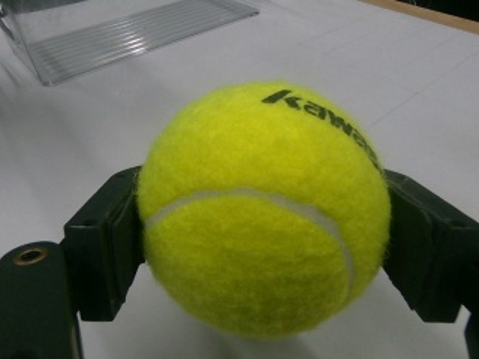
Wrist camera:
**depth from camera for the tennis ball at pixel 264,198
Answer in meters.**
About 0.052 m

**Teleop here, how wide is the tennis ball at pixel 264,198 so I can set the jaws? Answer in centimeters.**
About 4.7 cm

